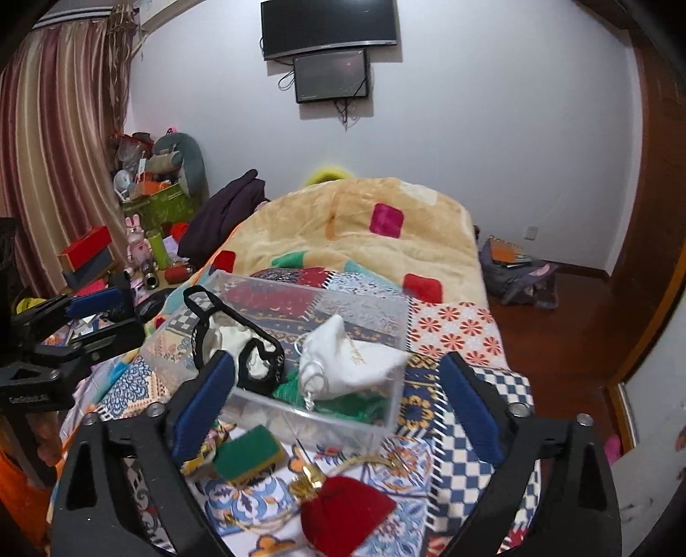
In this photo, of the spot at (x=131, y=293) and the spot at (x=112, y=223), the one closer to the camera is the spot at (x=131, y=293).
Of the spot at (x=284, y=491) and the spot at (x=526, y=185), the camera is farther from the spot at (x=526, y=185).
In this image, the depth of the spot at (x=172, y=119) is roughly 137.9 cm.
